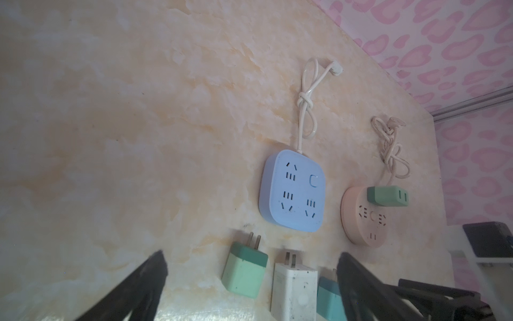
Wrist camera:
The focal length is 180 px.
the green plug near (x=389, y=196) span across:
3.4 centimeters
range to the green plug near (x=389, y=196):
29.3 centimeters
